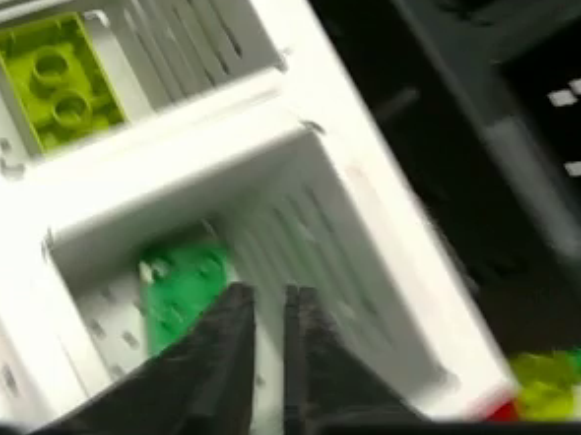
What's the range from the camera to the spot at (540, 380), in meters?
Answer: The depth is 0.334 m.
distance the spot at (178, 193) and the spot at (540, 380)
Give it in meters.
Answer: Just about 0.210 m.
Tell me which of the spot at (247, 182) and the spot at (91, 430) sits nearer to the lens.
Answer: Going with the spot at (91, 430).
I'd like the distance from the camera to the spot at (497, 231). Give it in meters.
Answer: Depth: 0.235 m.
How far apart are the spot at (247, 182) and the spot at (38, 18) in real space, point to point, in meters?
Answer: Just about 0.109 m.
